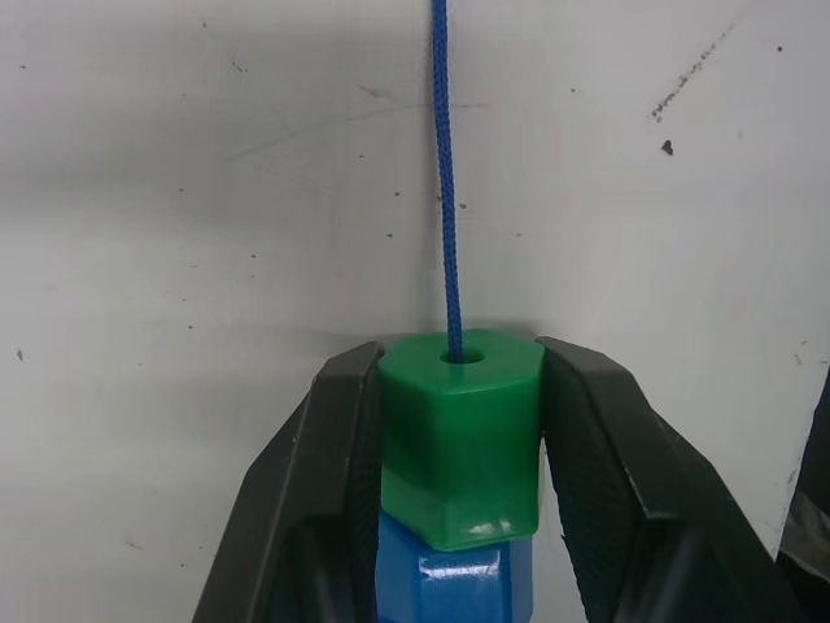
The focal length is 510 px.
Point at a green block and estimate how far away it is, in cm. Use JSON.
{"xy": [459, 421], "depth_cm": 8.0}
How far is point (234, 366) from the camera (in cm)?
10.7
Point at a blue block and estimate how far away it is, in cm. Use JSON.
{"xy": [483, 584], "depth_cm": 9.2}
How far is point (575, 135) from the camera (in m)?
0.097
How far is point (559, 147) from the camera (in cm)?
9.7
